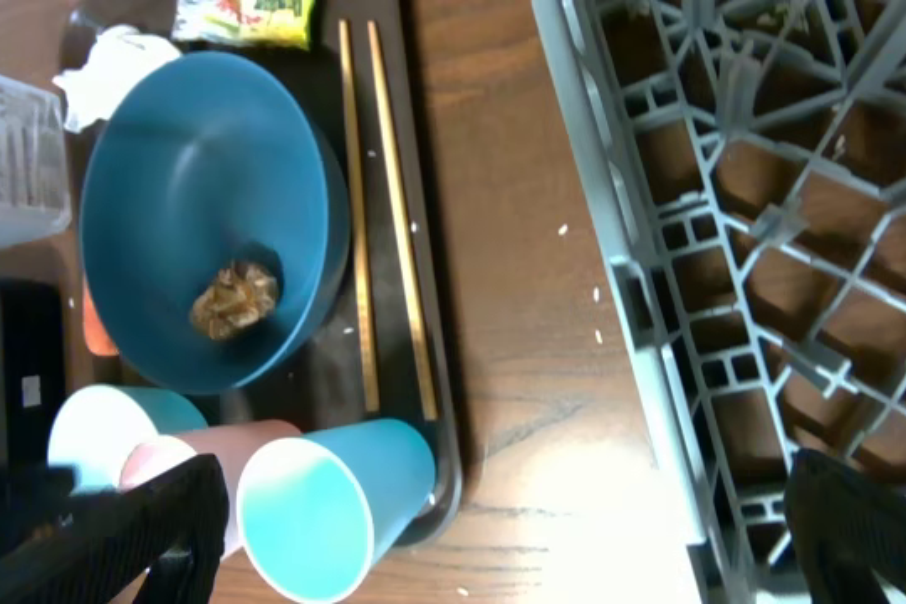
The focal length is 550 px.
- To put the white napkin at [130, 52] where the dark brown tray at [307, 393] is, should it go right or left in the photo?
- right
- Direction in the image for moving the white napkin at [130, 52] to the dark brown tray at [307, 393]? Answer up or down.
- down
